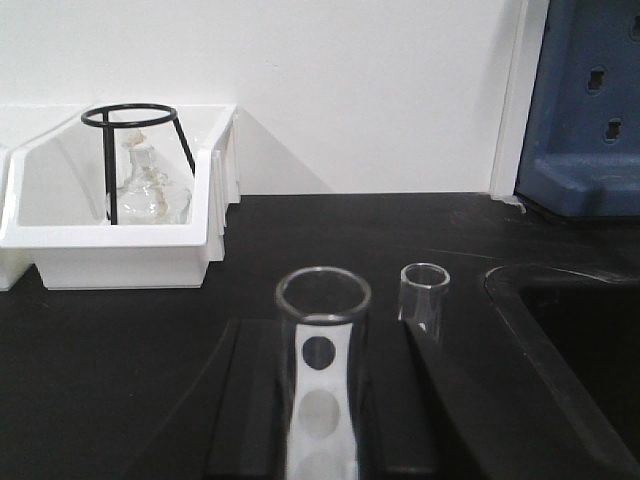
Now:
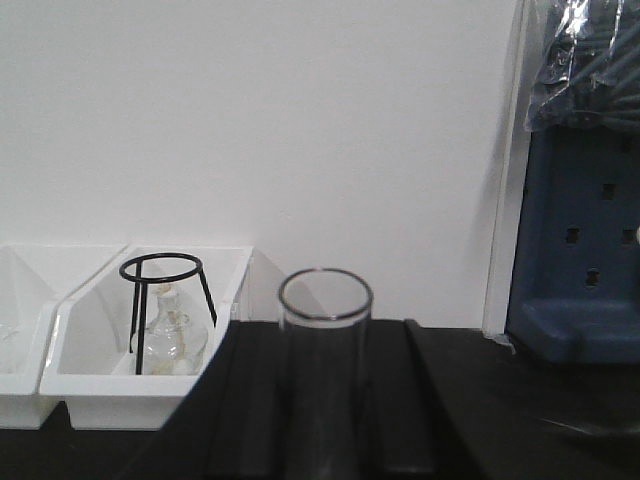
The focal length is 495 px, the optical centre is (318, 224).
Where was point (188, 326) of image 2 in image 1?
[167, 185]
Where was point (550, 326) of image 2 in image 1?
[566, 179]
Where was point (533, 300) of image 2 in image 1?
[547, 156]
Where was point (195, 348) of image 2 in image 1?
[178, 208]
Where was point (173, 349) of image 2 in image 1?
[153, 207]
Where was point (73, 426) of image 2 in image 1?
[46, 286]
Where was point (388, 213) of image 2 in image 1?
[389, 60]
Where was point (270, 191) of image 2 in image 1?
[253, 35]
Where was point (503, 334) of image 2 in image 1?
[512, 195]
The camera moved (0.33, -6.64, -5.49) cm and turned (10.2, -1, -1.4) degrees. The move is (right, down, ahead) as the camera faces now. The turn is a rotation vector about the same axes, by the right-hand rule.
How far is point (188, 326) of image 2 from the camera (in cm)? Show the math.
Same point in image 1: (167, 185)
Lens distortion: small
Without the rotation = (167, 185) rotated by (-10.2, 1, 1.4) degrees = (176, 270)
Disparity in y = 270 - 326 = -56 px
Pixels from centre = 270 - 224 = 46 px
Depth = (focal length * move down - pixels from centre * move ahead) / disparity = (495 * (-6.64) - 46 * (-5.49)) / (-56) = (-3286.8 - (-252.54)) / (-56) = -3034.26 / (-56) = 54.2 cm
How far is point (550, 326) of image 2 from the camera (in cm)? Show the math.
Same point in image 1: (566, 179)
Lens distortion: small
Without the rotation = (566, 179) rotated by (-10.2, 1, 1.4) degrees = (577, 274)
Disparity in y = 274 - 326 = -52 px
Pixels from centre = 274 - 224 = 50 px
Depth = (focal length * move down - pixels from centre * move ahead) / disparity = (495 * (-6.64) - 50 * (-5.49)) / (-52) = (-3286.8 - (-274.5)) / (-52) = -3012.3 / (-52) = 57.9 cm
